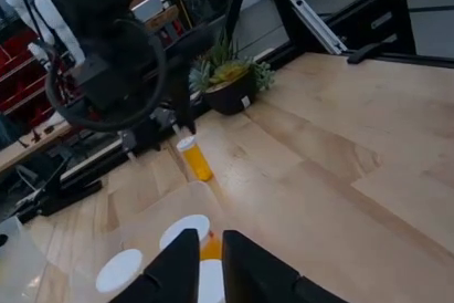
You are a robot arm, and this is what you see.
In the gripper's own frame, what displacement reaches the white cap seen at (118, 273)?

You'd move 6.3cm to the left, 10.8cm down and 15.0cm forward.

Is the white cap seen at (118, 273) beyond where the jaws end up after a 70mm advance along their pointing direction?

yes

